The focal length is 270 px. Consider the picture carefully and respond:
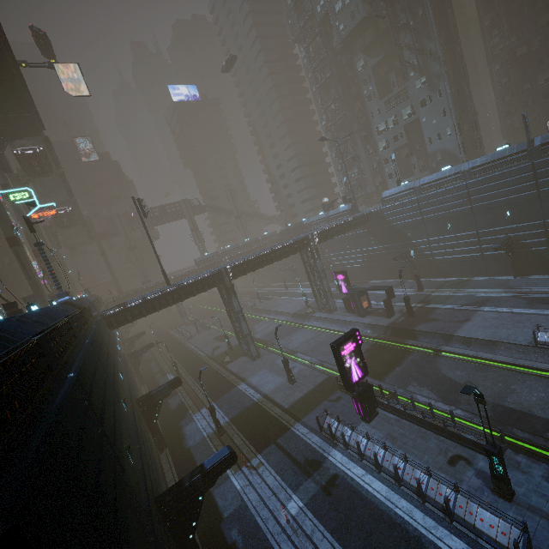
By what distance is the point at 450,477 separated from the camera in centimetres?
1328

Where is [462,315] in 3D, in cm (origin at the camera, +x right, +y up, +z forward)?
(1872, -405, 2730)

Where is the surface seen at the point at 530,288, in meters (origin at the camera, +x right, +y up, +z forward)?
(25.94, -1.43, 27.81)

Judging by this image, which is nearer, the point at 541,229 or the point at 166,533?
the point at 166,533

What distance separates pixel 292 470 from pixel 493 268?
32.9 meters

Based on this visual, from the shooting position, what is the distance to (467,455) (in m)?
14.0

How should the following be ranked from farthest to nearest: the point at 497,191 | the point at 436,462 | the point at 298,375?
the point at 497,191, the point at 298,375, the point at 436,462

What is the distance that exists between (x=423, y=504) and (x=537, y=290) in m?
25.7

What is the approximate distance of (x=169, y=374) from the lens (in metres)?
38.6

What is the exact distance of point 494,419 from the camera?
16.6 metres

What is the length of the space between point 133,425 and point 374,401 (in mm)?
15249

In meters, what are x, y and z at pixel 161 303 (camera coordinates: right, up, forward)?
(-11.47, -2.92, 27.91)

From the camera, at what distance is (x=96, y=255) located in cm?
7812

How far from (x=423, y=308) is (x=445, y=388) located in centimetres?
1301

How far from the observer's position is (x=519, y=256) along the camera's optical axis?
3070 cm

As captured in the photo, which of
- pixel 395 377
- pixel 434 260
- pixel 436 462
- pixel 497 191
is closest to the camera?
pixel 436 462

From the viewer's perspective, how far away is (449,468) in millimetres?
13672

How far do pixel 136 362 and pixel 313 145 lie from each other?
68999mm

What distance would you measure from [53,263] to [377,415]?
2052 inches

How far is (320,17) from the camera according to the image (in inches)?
2012

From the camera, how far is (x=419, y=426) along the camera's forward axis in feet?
54.5

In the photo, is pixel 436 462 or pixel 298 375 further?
pixel 298 375

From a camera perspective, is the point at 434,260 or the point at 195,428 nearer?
the point at 195,428
